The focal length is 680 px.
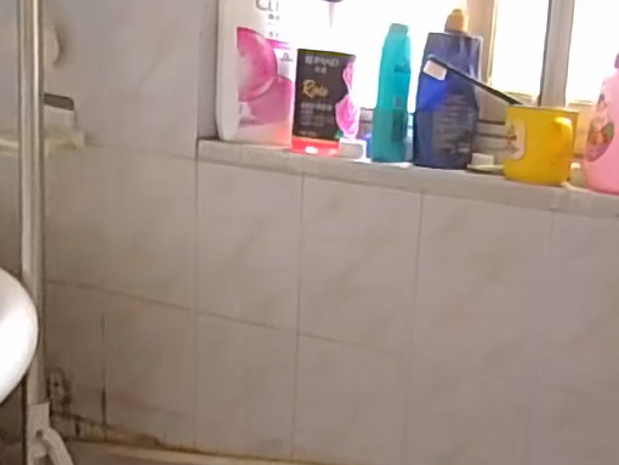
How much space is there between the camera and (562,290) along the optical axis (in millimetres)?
714

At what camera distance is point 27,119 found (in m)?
0.898

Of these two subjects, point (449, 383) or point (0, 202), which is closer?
point (449, 383)

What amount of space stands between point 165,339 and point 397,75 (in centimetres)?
46.7

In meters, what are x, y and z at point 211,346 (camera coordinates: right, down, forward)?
(-0.115, 0.147, 0.945)

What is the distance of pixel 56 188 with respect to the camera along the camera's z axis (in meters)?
0.986

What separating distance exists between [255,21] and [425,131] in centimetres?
25.0

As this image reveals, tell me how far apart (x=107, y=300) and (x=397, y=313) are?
16.34 inches

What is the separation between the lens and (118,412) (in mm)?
1043

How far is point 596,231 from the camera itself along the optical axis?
2.223 feet

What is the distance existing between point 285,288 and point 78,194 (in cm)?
30.5

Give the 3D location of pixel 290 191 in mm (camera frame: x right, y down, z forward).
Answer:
(-15, -50, 846)

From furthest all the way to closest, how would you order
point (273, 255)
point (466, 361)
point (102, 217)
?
point (102, 217) → point (273, 255) → point (466, 361)

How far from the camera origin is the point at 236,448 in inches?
37.60

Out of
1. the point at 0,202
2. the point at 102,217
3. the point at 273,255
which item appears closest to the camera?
the point at 273,255

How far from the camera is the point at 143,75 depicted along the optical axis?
0.923 m

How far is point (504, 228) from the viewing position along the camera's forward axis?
0.723 metres

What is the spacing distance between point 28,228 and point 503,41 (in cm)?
60.1

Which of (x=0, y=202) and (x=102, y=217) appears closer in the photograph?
(x=102, y=217)

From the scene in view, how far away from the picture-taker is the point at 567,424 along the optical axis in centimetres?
73.8

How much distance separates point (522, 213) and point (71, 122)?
23.66 inches

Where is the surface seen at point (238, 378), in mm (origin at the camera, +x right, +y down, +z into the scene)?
(-81, 186, 931)

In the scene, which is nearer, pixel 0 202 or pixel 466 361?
pixel 466 361
